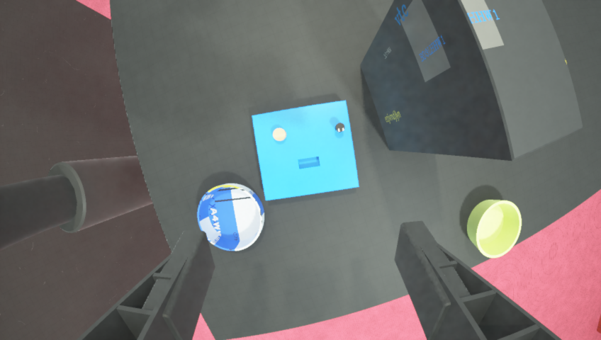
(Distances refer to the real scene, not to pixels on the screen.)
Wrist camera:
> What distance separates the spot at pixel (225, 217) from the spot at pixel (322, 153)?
11.3 centimetres.
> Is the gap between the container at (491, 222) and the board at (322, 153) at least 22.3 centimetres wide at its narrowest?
No.
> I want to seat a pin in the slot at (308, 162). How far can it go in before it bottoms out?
0.7 centimetres.
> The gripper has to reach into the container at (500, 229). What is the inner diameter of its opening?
5.4 centimetres.
